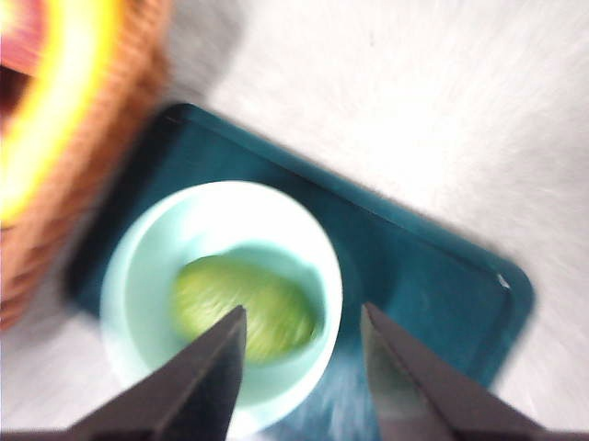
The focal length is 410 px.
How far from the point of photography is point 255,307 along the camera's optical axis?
0.208 meters

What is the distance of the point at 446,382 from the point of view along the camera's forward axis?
7.9 cm

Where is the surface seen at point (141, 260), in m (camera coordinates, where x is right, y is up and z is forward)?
(-0.087, -0.022, 0.226)

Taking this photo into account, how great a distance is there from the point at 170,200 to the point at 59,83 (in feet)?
0.279

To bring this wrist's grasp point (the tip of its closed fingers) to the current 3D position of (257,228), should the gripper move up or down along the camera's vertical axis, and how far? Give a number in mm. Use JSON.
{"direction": "up", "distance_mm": 24}

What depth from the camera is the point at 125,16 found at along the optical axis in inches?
8.62

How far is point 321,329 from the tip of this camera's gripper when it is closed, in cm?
10.0

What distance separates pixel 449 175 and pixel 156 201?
18.8 cm

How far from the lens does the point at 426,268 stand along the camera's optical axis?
9.32 inches

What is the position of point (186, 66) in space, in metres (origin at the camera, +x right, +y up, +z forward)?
(-0.080, 0.106, 0.289)

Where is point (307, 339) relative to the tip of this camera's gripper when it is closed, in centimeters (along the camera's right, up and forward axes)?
(0.2, -3.2, 8.9)

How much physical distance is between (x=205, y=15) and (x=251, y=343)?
225mm

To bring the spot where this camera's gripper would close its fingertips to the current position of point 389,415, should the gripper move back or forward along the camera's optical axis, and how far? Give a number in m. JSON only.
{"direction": "back", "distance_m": 0.027}

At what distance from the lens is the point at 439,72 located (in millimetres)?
254

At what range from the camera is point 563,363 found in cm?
21.9

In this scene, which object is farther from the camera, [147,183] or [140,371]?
[147,183]

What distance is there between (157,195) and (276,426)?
165 millimetres

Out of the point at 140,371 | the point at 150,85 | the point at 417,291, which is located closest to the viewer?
the point at 140,371

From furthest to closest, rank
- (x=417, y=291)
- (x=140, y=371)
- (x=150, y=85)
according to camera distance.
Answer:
1. (x=150, y=85)
2. (x=417, y=291)
3. (x=140, y=371)

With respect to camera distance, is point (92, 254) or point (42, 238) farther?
point (92, 254)

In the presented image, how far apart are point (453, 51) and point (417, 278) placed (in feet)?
0.458

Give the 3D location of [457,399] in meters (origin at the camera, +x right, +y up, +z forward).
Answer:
(0.028, -0.032, 0.074)

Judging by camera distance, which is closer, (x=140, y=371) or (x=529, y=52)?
(x=140, y=371)

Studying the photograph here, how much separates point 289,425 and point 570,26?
284 mm

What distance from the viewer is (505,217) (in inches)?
9.22

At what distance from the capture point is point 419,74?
25.6 cm

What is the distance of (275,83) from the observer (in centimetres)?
27.5
